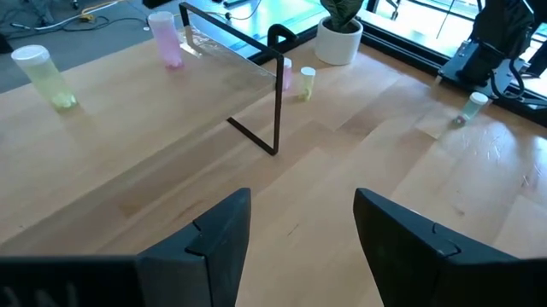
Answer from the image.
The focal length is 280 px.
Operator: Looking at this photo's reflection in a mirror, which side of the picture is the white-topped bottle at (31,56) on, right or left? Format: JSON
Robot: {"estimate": "right"}
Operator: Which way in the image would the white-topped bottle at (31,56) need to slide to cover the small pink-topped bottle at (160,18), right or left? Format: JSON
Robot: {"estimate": "right"}
